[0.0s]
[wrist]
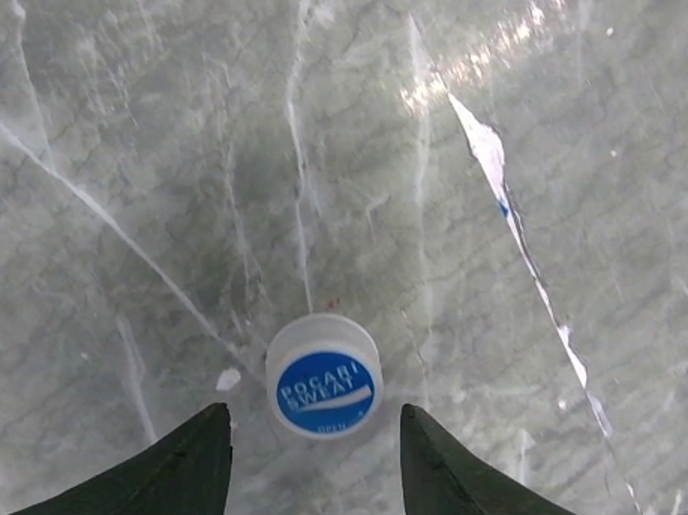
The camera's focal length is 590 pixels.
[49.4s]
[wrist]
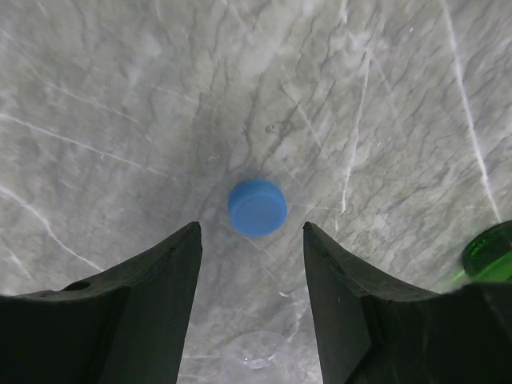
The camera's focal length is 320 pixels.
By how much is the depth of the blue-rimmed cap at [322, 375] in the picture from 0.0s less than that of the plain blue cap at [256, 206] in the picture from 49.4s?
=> 25 mm
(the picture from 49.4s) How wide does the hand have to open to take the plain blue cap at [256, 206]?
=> 32 mm
